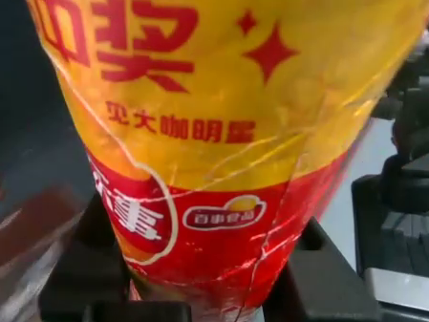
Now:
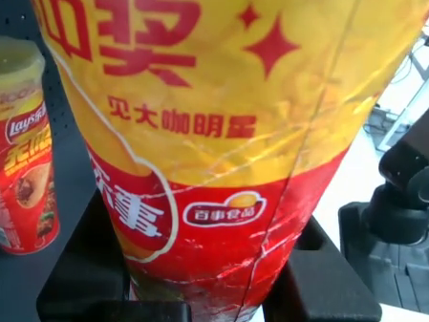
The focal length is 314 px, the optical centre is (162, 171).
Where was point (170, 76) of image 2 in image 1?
moved
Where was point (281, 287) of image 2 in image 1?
on the gripper
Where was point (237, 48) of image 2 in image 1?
moved
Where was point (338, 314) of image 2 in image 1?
on the gripper
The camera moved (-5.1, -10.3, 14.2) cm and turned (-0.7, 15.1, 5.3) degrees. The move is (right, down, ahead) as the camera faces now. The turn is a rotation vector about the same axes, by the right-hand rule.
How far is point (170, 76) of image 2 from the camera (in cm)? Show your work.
Same point in image 1: it moved, so can't triangulate
Depth by eye ≈ 3.7 cm
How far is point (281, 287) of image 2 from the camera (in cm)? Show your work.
Same point in image 1: it moves with the camera, so can't triangulate
Depth by eye ≈ 7.8 cm
